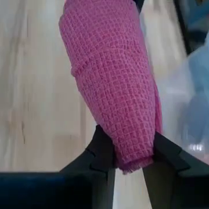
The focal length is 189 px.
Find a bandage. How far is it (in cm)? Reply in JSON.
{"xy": [110, 75], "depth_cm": 9.3}
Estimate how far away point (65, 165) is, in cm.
25.2
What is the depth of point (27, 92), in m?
0.26
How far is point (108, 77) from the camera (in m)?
0.09
